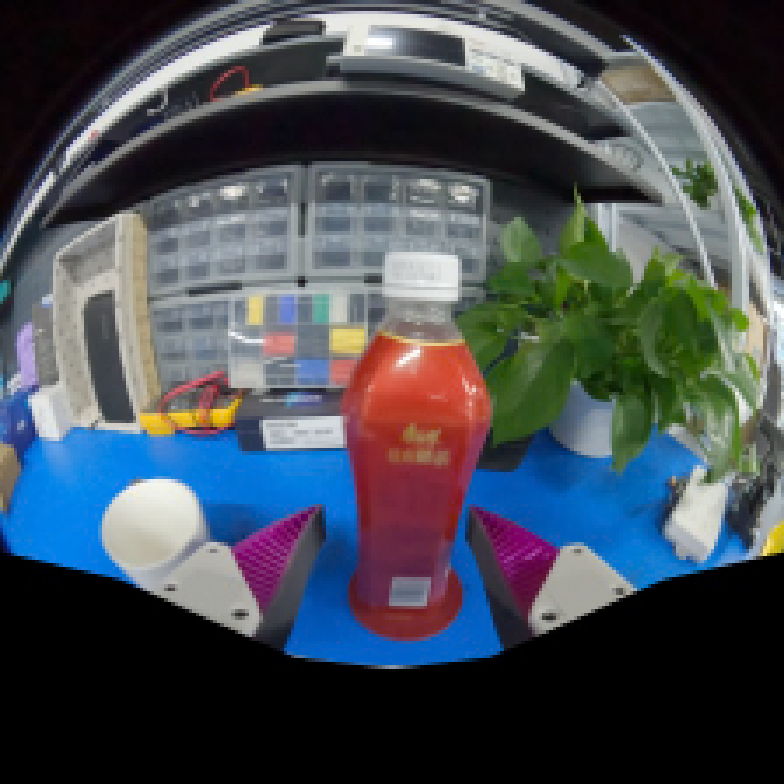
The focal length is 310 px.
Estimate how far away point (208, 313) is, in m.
0.40
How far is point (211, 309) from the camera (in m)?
0.40
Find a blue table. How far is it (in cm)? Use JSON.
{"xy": [596, 509], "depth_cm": 26.3}
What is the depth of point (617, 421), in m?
0.20
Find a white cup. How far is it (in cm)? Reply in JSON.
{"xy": [152, 530], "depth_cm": 16.1}
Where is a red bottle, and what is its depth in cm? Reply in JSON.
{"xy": [418, 467], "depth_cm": 11.7}
